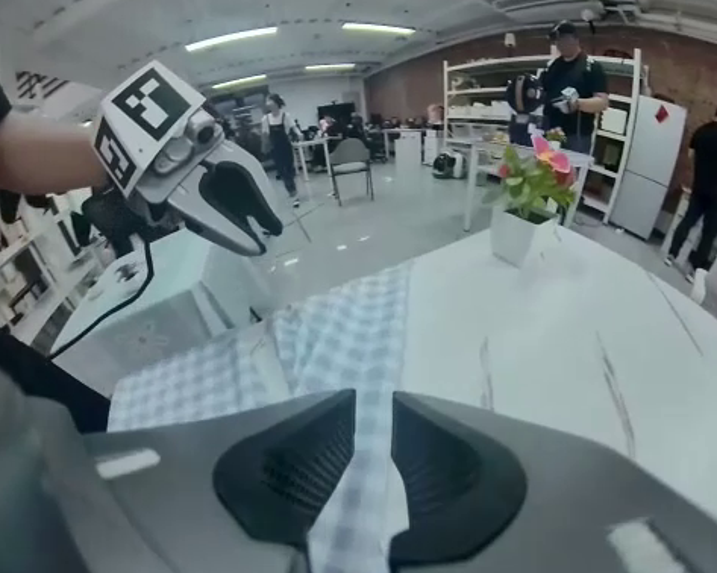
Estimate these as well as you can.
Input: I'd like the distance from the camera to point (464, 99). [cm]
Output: 293.7 cm.
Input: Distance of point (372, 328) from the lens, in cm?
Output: 22.5 cm.
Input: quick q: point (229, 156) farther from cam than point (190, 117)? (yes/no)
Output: Yes.
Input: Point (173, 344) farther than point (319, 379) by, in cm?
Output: 38.1 cm.
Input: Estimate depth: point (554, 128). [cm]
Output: 94.4 cm.
